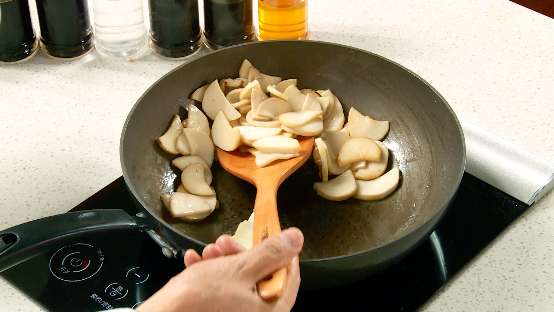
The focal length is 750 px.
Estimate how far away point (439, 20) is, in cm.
89.2
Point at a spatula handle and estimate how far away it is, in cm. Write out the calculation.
Position in the image: (266, 230)
Endpoints: (264, 180), (272, 299)
Span in pixels = sqrt((272 - 264)^2 + (299 - 180)^2) = 119 px
Real span: about 9.2 cm
Depth = focal length * real span / span in pixels = 750 * 9.2 / 119 = 58.0 cm
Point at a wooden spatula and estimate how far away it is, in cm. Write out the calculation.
Position in the image: (266, 200)
Endpoints: (252, 155), (271, 300)
Span in pixels = sqrt((271 - 252)^2 + (300 - 155)^2) = 146 px
Real span: about 12.6 cm
Depth = focal length * real span / span in pixels = 750 * 12.6 / 146 = 64.7 cm
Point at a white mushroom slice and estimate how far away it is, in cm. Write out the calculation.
Position in the image: (269, 157)
Endpoints: (250, 153), (299, 154)
Span in pixels = sqrt((299 - 250)^2 + (154 - 153)^2) = 49 px
Real span: about 4.4 cm
Depth = focal length * real span / span in pixels = 750 * 4.4 / 49 = 67.3 cm
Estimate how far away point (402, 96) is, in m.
0.709
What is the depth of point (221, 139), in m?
0.695
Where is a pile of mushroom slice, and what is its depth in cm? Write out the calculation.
Position in the image: (190, 166)
Endpoints: (188, 106), (193, 220)
Span in pixels = sqrt((193 - 188)^2 + (220 - 106)^2) = 114 px
Real span: about 10.5 cm
Depth = focal length * real span / span in pixels = 750 * 10.5 / 114 = 69.1 cm
